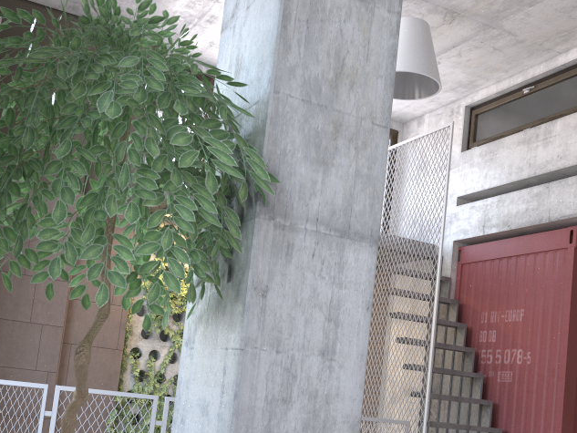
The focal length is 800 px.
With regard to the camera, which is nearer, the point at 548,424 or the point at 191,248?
the point at 191,248

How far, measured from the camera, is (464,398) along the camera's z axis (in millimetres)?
8497

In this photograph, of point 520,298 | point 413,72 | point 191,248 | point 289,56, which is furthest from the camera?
point 520,298

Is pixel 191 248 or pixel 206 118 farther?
pixel 206 118

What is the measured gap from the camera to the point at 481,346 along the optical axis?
362 inches

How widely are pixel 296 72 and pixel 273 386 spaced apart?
0.90 metres

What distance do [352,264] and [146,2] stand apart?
2.99 feet

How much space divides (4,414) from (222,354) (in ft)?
22.5

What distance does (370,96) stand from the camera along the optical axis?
8.06 feet

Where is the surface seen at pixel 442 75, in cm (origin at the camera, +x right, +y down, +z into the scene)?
(184, -167, 981)

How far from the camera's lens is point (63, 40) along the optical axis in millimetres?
2257

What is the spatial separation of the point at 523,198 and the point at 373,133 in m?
6.92

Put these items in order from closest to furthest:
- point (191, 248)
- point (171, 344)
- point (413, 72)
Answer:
point (191, 248) → point (413, 72) → point (171, 344)

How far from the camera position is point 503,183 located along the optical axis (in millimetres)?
9309

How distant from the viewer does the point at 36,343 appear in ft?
28.0

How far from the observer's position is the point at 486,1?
26.4ft

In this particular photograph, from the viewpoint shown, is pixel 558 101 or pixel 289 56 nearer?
pixel 289 56

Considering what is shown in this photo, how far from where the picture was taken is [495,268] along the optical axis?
9282 millimetres

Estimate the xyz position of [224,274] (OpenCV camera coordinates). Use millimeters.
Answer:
(-189, 174, 2359)

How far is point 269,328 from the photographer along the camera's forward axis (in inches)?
86.2

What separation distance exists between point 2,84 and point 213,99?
605 millimetres

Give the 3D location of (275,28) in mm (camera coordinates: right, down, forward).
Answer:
(-36, -532, 2367)

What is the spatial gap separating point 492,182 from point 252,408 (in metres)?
7.82
